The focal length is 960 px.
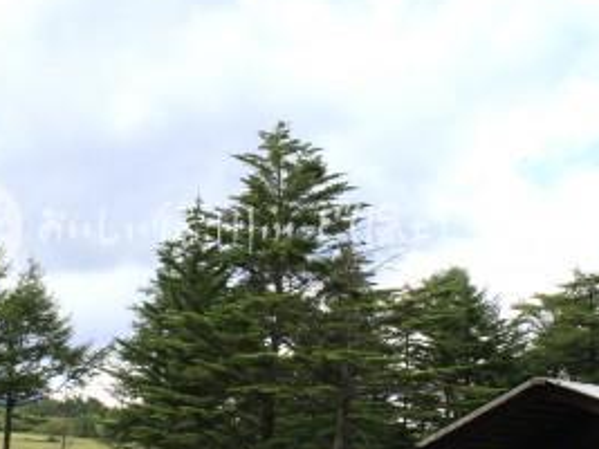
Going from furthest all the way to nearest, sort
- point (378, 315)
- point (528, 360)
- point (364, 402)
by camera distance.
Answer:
point (528, 360) → point (364, 402) → point (378, 315)

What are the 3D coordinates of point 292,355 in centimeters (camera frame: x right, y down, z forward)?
(-22, 368, 2692)

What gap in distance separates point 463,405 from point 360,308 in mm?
17440

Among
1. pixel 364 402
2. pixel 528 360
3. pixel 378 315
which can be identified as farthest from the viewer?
pixel 528 360

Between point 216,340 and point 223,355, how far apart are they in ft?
1.78

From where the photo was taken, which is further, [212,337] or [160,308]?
[160,308]

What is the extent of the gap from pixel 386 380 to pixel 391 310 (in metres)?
1.99

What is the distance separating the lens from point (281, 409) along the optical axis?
3096 centimetres

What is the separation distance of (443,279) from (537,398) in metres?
22.1

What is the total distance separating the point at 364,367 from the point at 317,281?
3085 mm

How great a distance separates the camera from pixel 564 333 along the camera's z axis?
147ft

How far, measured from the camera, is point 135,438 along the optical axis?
35.8 m

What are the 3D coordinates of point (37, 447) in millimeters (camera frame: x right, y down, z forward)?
(-20596, 17604, 73572)

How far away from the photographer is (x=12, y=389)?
126ft

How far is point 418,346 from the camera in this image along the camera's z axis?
39.1 m

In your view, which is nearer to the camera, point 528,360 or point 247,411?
point 247,411

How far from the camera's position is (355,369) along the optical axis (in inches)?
1078

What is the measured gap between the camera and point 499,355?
1800 inches

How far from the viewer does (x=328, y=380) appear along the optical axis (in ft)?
90.5

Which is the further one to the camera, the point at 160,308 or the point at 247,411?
the point at 160,308

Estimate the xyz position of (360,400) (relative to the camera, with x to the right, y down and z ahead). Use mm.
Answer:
(1891, 5673, 31245)

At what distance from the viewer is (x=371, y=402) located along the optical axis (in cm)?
3271

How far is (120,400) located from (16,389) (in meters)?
4.52
